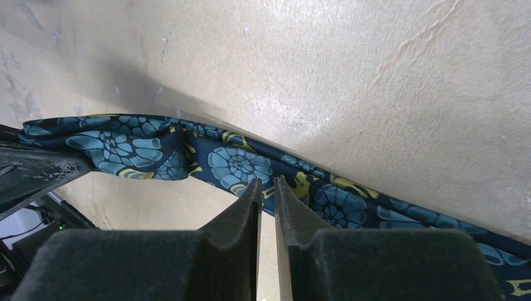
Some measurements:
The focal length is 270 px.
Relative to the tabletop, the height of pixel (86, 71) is 0 millimetres.
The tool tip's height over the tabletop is 15 millimetres.
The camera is 123 millimetres above the tabletop.
